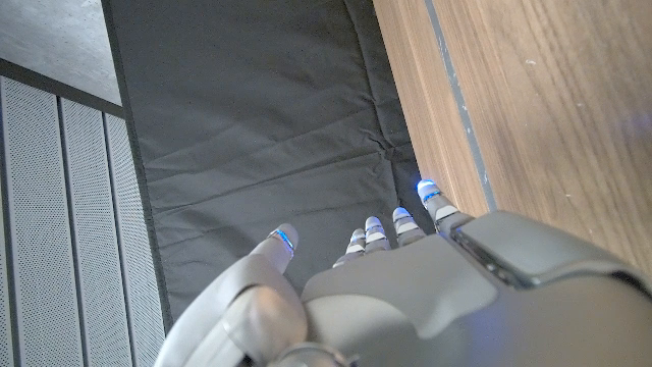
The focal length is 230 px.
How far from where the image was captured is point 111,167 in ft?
4.15

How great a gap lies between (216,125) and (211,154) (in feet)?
0.25

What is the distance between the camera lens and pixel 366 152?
1.894ft

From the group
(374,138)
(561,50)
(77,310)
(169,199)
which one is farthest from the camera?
(77,310)

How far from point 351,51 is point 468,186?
1.504 ft

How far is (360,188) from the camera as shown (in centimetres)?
58.0

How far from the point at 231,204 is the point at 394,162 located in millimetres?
460

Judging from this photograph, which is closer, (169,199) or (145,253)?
(169,199)

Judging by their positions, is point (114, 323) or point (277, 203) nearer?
point (277, 203)

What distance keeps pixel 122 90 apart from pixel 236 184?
492 mm

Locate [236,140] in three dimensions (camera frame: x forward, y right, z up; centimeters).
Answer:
(64.2, -25.7, 14.3)

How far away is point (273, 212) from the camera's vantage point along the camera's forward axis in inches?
24.49

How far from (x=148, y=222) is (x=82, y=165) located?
85.1 centimetres

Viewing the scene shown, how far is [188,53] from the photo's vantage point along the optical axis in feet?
2.21

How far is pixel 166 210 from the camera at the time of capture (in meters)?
0.69

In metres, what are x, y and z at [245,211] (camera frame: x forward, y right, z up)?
(0.638, -0.232, -0.043)

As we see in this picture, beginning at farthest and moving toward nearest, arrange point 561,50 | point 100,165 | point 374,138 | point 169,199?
point 100,165
point 169,199
point 374,138
point 561,50

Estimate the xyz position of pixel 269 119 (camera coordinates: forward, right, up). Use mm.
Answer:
(624, -160, 191)

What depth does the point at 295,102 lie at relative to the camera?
610 millimetres

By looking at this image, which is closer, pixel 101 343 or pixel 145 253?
pixel 101 343

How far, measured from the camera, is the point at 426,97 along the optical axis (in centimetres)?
35.4

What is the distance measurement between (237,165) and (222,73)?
0.818ft

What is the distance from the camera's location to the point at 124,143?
1360mm
